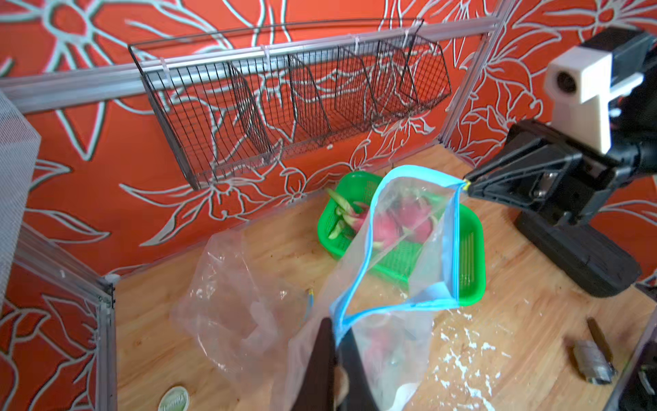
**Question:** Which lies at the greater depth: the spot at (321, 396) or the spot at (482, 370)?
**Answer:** The farther one is the spot at (482, 370).

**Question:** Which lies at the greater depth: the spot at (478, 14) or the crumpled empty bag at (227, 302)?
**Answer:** The farther one is the spot at (478, 14).

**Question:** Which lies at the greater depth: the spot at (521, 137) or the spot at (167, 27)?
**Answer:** The farther one is the spot at (167, 27).

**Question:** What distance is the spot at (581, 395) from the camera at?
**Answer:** Looks like 44.2cm.

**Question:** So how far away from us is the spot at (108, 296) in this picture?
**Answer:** About 49.9cm from the camera.

